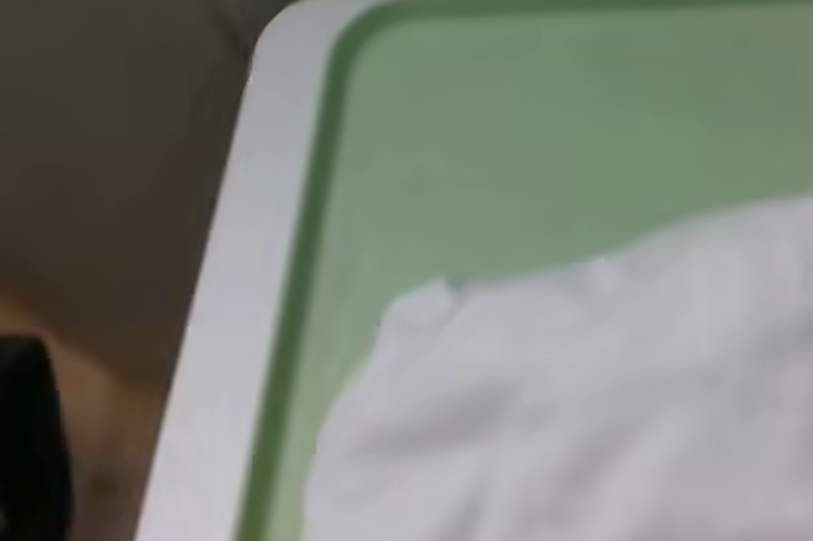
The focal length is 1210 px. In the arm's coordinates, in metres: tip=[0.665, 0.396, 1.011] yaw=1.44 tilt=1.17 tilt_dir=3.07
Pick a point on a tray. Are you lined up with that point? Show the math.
Tray: pixel (627, 93)
Spot straight below the gripper: below the picture
Offset right in the picture ≈ 0.010 m
Offset up in the picture ≈ 0.296 m
Picture right, in the arm's axes = (cos(yaw), sin(yaw)) = (cos(1.44), sin(1.44)) = (0.130, 0.991)
Picture up, in the arm's axes = (-sin(yaw), cos(yaw)) = (-0.991, 0.130)
Move = offset right · picture right + offset up · picture up = 0.010 · (0.130, 0.991) + 0.296 · (-0.991, 0.130) = (-0.292, 0.048) m
New position = tip + move = (0.665, 0.396) + (-0.292, 0.048) = (0.373, 0.444) m
Length of the move = √((-0.292)² + 0.048²) = 0.296 m
Lined up (within 0.02 m)? 0.296 ≥ 0.02, so no
